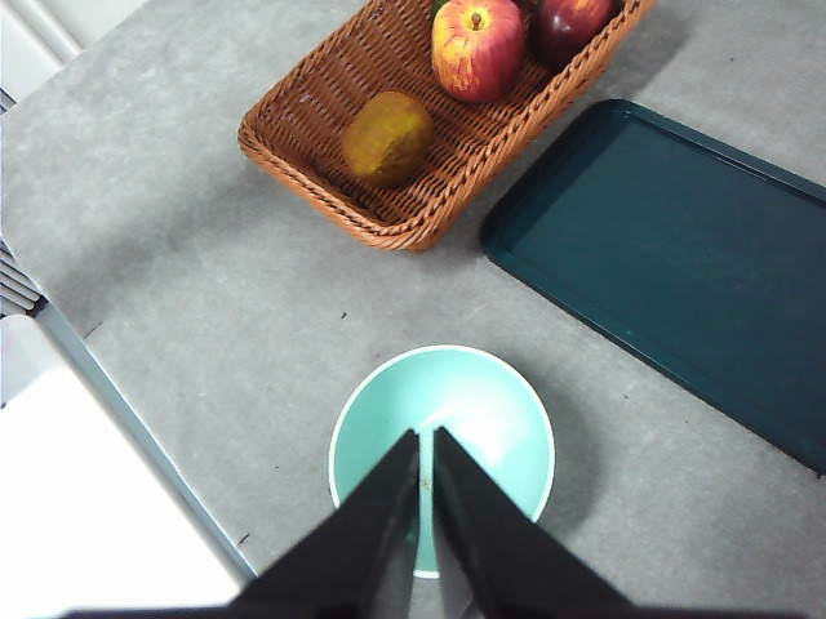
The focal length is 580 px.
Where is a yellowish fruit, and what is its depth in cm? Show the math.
Location: (386, 138)
Edge pixels: (357, 179), (417, 101)
Apparent size = √((417 − 357)² + (179 − 101)²) = 98 px
Real size ≈ 7.0 cm
Distance = focal length × real size ÷ apparent size = 580 × 7.0 ÷ 98 = 41.4 cm
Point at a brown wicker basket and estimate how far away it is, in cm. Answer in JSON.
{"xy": [309, 97], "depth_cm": 46.6}
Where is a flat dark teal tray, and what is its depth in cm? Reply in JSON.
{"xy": [671, 257], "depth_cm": 37.8}
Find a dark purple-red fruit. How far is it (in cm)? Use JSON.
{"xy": [571, 22], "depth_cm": 41.2}
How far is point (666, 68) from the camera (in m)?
0.453
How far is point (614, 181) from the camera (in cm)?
41.4
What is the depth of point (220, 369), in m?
0.423
